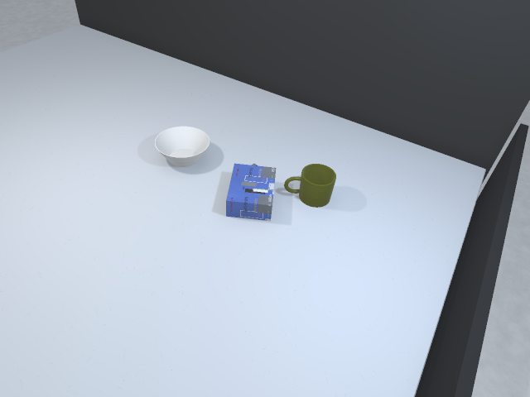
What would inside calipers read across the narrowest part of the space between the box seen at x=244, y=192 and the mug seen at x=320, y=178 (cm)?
2.4
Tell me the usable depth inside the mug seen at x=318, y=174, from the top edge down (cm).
6.8
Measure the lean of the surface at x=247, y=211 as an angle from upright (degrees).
0
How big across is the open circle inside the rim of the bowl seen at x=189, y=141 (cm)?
14.0
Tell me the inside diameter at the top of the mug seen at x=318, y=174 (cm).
7.8
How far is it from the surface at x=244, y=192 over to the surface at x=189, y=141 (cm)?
28.7
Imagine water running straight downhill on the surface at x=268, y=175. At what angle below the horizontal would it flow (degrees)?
0
